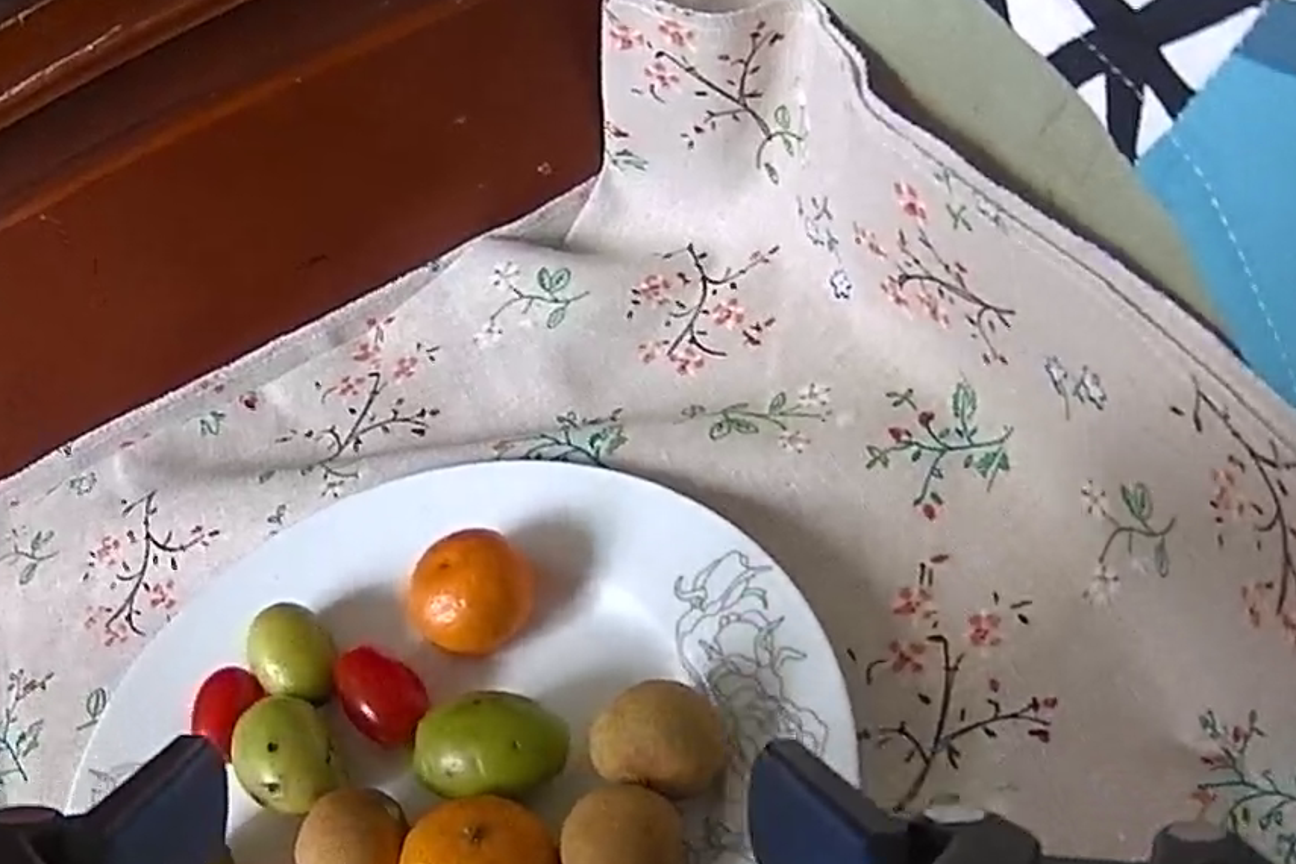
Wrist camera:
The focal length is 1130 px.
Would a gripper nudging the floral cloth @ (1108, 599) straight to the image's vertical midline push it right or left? left
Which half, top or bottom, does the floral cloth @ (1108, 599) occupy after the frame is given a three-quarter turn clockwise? top
